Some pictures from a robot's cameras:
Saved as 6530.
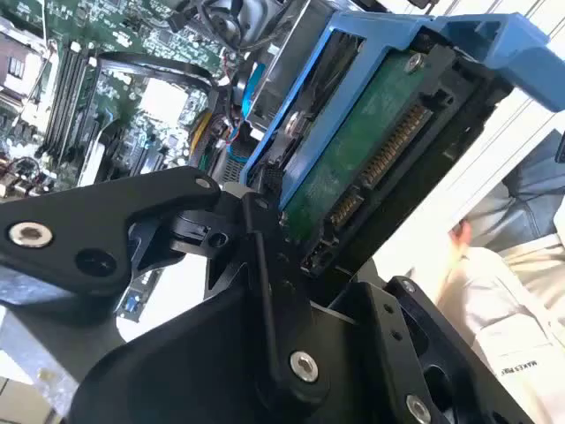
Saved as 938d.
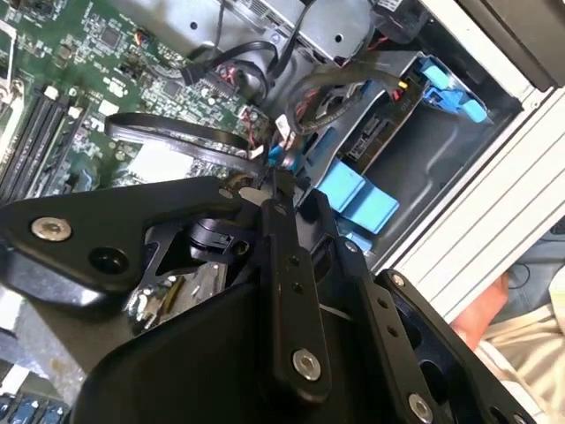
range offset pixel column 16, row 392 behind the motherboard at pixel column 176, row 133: 11.1 centimetres
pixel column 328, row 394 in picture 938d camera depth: 6.1 centimetres
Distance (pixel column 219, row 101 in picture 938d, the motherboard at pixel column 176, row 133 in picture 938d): 15.0 centimetres
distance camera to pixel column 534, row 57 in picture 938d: 18.0 centimetres
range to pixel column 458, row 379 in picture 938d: 8.6 centimetres
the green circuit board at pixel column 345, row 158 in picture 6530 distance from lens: 11.4 centimetres
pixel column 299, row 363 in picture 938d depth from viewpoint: 6.4 centimetres
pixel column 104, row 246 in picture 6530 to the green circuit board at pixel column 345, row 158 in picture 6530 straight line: 7.6 centimetres
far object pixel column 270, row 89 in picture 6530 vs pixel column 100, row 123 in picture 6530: Pixel column 100, row 123 in picture 6530
